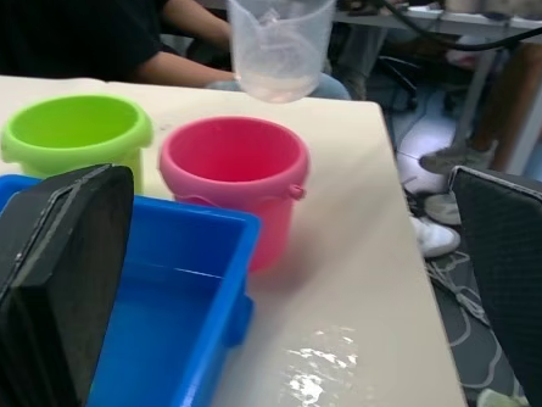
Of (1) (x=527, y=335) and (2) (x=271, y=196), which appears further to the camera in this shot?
(2) (x=271, y=196)

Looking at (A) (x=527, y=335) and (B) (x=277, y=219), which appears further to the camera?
(B) (x=277, y=219)

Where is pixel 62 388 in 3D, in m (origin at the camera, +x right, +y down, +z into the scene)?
(-0.029, 0.025, 0.065)

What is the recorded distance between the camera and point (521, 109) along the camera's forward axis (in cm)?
131.6

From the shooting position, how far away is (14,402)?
0.060 m

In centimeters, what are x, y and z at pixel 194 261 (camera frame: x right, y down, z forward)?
(-5.4, 4.0, 33.2)

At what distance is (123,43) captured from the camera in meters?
0.892

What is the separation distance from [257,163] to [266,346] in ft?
0.509

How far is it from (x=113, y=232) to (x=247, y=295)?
11.27 inches

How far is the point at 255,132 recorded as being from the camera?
399mm

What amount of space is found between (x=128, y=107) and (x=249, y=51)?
0.115 meters

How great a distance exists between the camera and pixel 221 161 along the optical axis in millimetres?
410

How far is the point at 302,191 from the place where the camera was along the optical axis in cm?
33.3

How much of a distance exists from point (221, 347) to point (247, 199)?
101 mm

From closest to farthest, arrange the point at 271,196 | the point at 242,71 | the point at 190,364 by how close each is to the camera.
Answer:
the point at 190,364 < the point at 271,196 < the point at 242,71

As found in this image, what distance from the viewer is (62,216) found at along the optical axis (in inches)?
2.61

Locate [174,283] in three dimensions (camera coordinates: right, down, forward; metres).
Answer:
(-0.070, 0.057, 0.346)

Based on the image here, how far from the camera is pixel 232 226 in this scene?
0.311 m

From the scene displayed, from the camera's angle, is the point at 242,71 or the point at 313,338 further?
the point at 242,71

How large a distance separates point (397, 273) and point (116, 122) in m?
0.275

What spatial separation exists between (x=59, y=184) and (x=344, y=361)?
280 millimetres

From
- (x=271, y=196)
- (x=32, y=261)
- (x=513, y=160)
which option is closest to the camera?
(x=32, y=261)

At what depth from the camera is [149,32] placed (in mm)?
935
